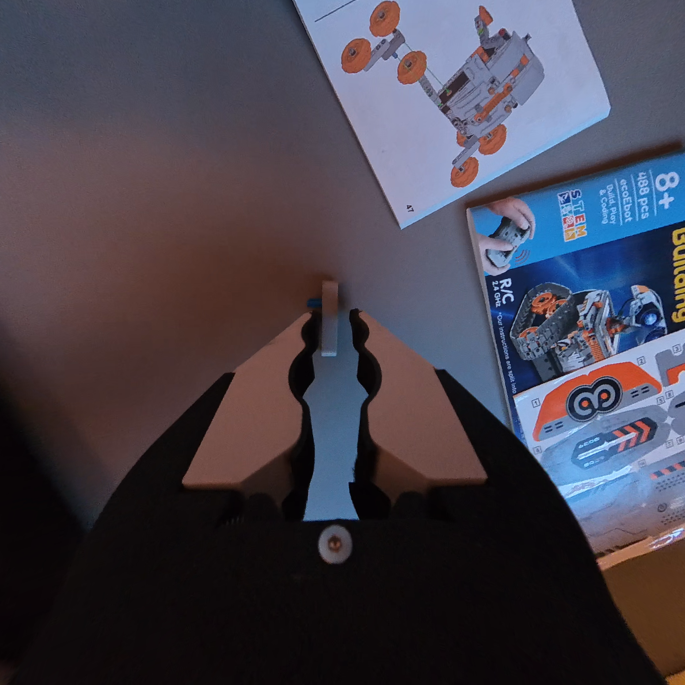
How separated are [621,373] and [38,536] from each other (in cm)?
31.9

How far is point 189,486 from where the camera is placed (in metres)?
0.06

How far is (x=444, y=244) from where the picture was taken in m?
0.16

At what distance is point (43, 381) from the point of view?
0.501 feet

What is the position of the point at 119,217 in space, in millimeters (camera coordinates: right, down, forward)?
(-111, -63, 145)

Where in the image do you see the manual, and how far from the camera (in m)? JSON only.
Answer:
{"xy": [464, 95], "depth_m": 0.147}

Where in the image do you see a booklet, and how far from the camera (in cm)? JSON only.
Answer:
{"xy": [596, 330], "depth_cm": 16.6}

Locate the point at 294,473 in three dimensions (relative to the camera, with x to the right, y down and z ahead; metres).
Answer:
(-0.012, 0.032, 0.072)

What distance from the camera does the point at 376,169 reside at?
0.15 meters

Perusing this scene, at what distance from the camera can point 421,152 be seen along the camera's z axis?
0.490 feet

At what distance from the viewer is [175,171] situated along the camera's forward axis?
0.473 feet

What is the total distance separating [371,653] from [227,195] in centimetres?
17.0

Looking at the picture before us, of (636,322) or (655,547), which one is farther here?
(655,547)

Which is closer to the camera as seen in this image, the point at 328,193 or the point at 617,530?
the point at 328,193

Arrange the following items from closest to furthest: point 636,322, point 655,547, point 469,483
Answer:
point 469,483, point 636,322, point 655,547

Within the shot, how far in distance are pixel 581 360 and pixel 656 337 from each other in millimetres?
45

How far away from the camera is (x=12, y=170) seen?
139 millimetres

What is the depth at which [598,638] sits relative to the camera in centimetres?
4.4

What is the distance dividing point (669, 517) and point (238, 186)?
1.051 feet

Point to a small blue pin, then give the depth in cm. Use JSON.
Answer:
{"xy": [313, 302], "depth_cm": 15.4}
